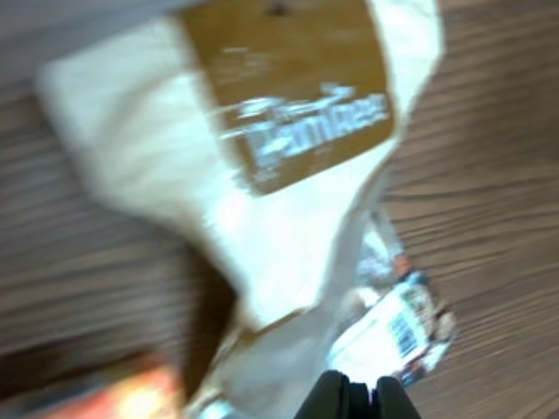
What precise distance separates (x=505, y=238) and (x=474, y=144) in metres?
0.063

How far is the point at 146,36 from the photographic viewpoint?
0.175 metres

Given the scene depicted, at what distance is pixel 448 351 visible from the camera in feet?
0.997

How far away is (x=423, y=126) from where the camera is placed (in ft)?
0.904

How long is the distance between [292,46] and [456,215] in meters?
0.160

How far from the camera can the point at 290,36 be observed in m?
0.177

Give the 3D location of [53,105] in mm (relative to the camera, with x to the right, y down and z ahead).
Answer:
(-86, -40, 220)

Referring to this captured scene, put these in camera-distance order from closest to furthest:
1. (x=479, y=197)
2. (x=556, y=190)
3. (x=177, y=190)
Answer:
(x=177, y=190), (x=479, y=197), (x=556, y=190)

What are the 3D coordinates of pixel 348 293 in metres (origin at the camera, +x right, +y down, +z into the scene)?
(0.032, 0.038, 0.240)

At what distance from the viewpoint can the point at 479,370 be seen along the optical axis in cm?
31.5

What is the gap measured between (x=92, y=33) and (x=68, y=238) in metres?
0.082

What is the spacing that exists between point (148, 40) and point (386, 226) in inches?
5.87

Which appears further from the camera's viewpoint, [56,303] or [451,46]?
[451,46]

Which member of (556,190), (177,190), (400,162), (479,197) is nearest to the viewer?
(177,190)

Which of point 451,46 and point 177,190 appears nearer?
point 177,190

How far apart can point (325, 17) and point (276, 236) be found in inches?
3.01

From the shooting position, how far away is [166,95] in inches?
6.64

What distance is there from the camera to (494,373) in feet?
1.050

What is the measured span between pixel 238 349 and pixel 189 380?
0.059 m

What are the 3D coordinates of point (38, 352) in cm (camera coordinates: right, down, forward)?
(-9.6, 5.8, 23.1)

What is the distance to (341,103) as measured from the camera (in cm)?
18.2

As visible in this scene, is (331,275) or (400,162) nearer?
(331,275)

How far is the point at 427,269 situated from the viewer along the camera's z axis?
0.950 feet
